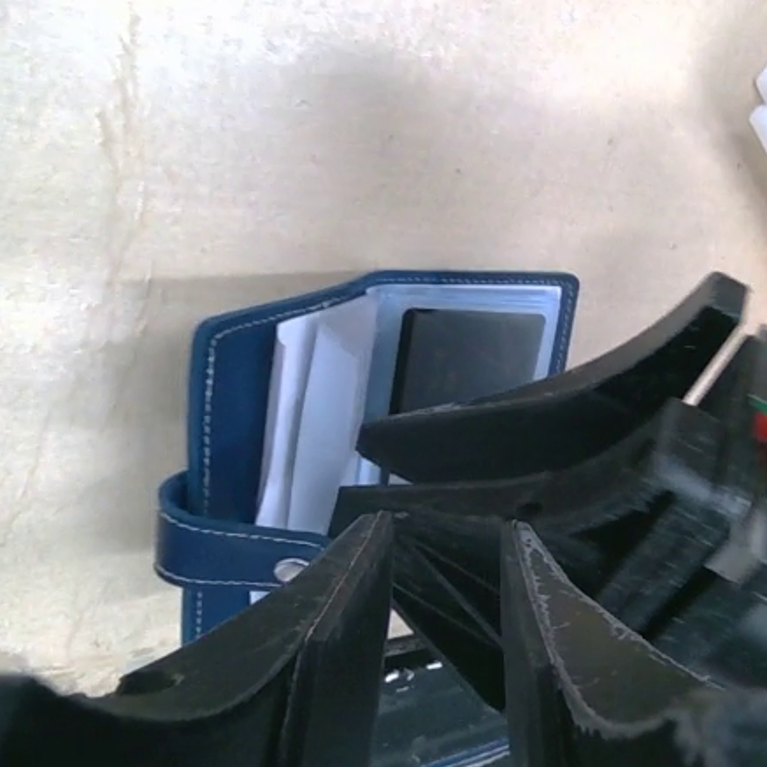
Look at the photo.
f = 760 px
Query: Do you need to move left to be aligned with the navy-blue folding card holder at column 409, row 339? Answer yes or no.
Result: Yes
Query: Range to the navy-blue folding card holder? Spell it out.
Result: Ten inches
